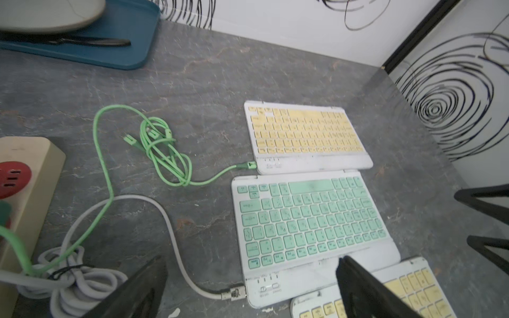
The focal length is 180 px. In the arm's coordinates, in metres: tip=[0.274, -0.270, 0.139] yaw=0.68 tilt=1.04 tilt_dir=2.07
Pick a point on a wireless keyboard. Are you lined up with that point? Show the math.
Wireless keyboard: at (303, 138)
Going straight down, the gripper lands at: (217, 269)
Gap right in the image ~ 0.138 m
Gap up in the image ~ 0.201 m
Image right, in the arm's axes = (cos(yaw), sin(yaw)) = (cos(0.68), sin(0.68)) = (0.778, 0.629)
Image up, in the arm's axes = (-sin(yaw), cos(yaw)) = (-0.629, 0.778)
Move = gap right * image right + gap up * image up = 0.138 * (0.778, 0.629) + 0.201 * (-0.629, 0.778) = (-0.019, 0.243) m
New position = tip + move = (0.274, -0.270) + (-0.019, 0.243) = (0.255, -0.027) m
Length of the move = sqrt((-0.019)**2 + 0.243**2) = 0.244 m
Lined up (within 0.02 m)? 0.244 >= 0.02, so no
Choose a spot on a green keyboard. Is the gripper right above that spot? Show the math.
Green keyboard: at (303, 219)
Going straight down, the gripper lands at: (217, 269)
Gap right in the image ~ 0.116 m
Gap up in the image ~ 0.059 m
Image right, in the arm's axes = (cos(yaw), sin(yaw)) = (cos(0.68), sin(0.68)) = (0.778, 0.629)
Image up, in the arm's axes = (-sin(yaw), cos(yaw)) = (-0.629, 0.778)
Move = gap right * image right + gap up * image up = 0.116 * (0.778, 0.629) + 0.059 * (-0.629, 0.778) = (0.053, 0.119) m
New position = tip + move = (0.274, -0.270) + (0.053, 0.119) = (0.327, -0.151) m
Length of the move = sqrt(0.053**2 + 0.119**2) = 0.130 m
Lined up (within 0.02 m)? 0.130 >= 0.02, so no
